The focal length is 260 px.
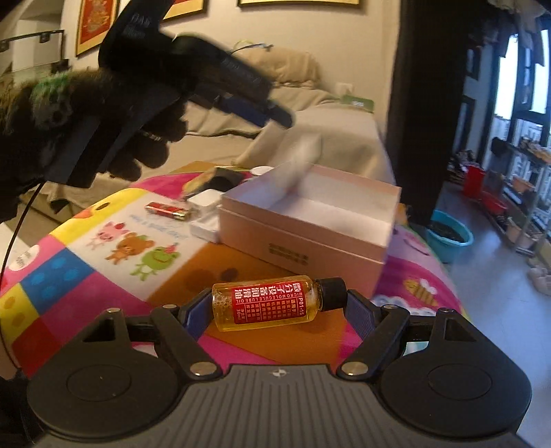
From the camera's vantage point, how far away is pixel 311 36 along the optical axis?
1.038 m

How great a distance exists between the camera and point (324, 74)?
44.05 inches

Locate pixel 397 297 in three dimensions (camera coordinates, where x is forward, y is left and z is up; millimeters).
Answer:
(265, -135, -75)

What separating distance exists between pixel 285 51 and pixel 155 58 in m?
1.164

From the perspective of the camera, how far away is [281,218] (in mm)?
262

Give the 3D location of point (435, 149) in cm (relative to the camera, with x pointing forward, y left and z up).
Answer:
(85.7, -62.7, 33.2)

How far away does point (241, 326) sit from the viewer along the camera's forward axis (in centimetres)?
11.7

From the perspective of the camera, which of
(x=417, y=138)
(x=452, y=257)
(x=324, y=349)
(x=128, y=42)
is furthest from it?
(x=452, y=257)

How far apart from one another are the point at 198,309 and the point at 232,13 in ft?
5.364

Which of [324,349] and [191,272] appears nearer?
[324,349]

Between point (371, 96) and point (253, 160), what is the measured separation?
90.3 cm

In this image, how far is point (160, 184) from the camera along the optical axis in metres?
0.473

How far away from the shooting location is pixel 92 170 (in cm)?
12.1

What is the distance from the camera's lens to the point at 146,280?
0.838ft

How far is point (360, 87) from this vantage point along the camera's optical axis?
110.3 cm

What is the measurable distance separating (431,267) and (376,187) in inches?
6.06

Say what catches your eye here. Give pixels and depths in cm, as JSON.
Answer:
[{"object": "red lighter", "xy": [167, 211], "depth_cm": 37.0}, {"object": "tabletop", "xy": [213, 269], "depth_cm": 28.4}, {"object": "white block", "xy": [207, 218], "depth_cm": 36.1}]

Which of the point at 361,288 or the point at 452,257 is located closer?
the point at 361,288
